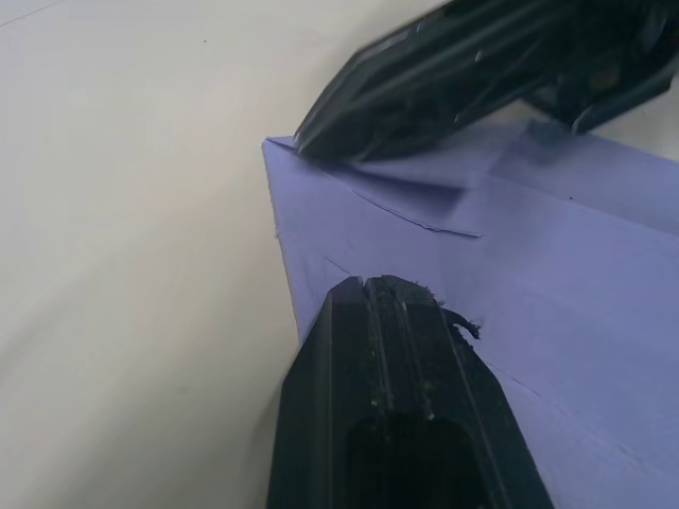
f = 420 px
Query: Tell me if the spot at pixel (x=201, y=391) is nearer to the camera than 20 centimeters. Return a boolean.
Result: true
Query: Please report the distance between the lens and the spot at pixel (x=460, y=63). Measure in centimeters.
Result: 9.4 centimeters
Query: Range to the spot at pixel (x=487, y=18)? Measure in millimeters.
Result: 89 millimeters
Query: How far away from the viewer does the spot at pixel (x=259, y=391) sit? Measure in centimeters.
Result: 8.3 centimeters
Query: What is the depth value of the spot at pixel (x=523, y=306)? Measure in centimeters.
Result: 9.8 centimeters
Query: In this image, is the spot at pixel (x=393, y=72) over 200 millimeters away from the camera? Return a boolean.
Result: false
